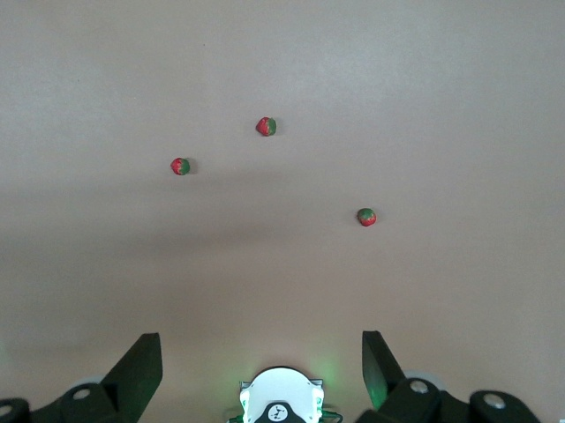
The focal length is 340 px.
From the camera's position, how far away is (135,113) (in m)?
0.615

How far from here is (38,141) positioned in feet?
2.079

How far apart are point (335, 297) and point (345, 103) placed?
385 millimetres

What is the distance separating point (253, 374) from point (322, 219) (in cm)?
39.7

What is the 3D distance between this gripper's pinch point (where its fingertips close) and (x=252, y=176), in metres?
0.498

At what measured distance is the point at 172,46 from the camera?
58.1 cm

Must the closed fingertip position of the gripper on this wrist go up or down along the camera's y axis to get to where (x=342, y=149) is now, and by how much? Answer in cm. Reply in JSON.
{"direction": "up", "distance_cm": 17.6}

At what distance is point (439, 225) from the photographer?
659 millimetres

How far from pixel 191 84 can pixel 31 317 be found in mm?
621

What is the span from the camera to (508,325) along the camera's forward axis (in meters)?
0.718

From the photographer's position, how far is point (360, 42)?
0.572 metres

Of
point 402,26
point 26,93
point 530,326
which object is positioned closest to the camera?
point 402,26

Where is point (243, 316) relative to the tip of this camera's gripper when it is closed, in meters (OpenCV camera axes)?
(-0.078, 0.163, 0.566)

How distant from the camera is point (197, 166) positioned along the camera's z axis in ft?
2.098

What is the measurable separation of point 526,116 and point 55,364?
3.614 feet

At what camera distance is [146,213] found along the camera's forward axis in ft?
2.194

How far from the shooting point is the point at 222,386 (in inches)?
30.89

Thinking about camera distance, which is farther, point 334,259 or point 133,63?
point 334,259

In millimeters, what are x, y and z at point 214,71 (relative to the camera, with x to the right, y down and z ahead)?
(-123, -246, 591)

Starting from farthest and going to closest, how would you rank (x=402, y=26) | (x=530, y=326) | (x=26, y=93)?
1. (x=530, y=326)
2. (x=26, y=93)
3. (x=402, y=26)

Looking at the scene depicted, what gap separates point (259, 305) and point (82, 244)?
1.262 feet

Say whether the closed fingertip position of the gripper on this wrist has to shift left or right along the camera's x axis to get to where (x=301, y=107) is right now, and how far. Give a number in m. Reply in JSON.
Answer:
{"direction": "right", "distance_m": 0.040}

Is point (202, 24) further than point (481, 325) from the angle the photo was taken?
No

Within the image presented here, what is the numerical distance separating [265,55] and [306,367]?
2.121ft

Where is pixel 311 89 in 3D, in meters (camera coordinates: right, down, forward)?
(0.046, -0.216, 0.596)

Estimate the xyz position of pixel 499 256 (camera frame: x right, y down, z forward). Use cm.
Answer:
(42.7, 8.8, 67.4)

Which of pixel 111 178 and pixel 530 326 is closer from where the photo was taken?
pixel 111 178
